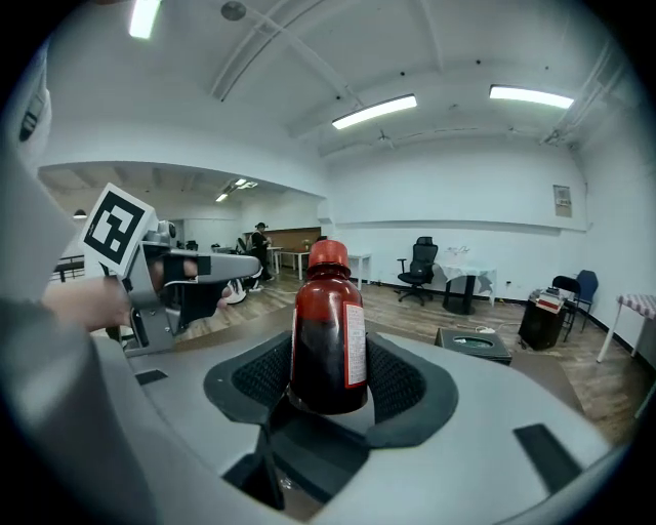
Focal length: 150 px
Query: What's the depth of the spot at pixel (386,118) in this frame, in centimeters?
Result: Depth: 226 centimeters.
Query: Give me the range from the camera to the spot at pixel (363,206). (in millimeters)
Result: The camera is 3650 millimeters from the spot at pixel (363,206).
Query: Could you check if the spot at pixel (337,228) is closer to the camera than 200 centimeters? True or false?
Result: false
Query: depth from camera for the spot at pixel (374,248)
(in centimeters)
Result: That's 366 centimeters.
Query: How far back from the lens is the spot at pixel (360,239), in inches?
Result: Close to 152 inches.
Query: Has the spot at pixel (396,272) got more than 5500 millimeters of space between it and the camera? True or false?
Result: false
